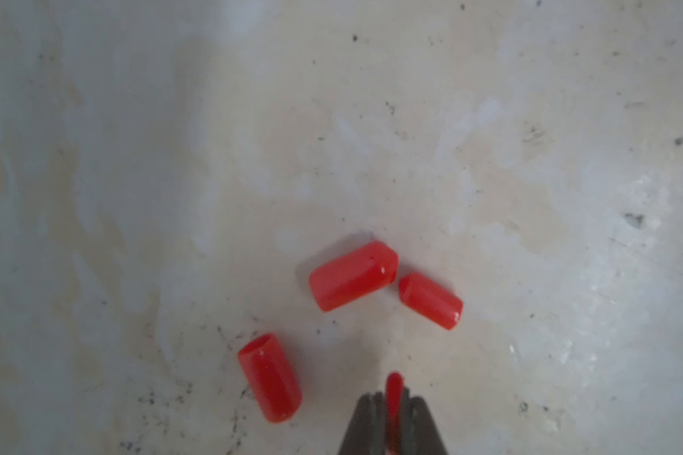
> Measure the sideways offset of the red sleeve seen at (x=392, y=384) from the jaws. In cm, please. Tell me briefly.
Maybe 0.5 cm right.
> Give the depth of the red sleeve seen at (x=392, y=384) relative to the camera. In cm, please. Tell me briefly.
Somewhere near 10.4 cm.
